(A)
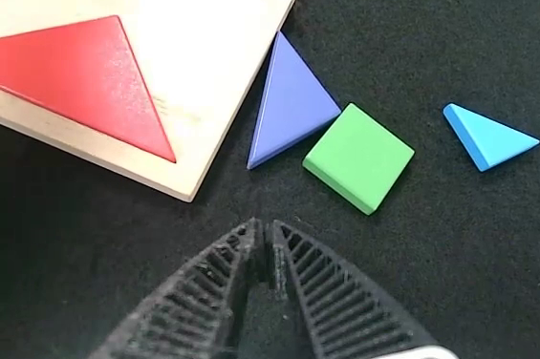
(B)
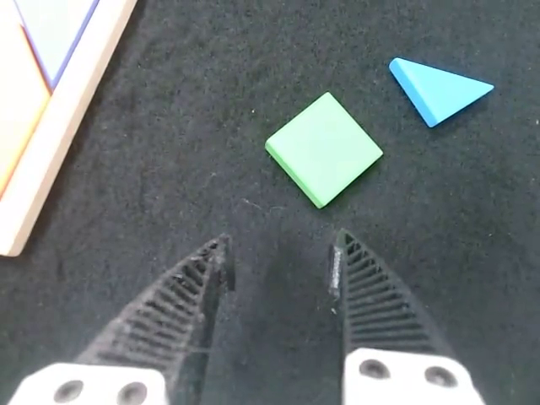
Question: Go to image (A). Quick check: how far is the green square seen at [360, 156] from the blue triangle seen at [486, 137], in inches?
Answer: 2.5 inches or so.

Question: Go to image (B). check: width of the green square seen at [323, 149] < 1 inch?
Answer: no

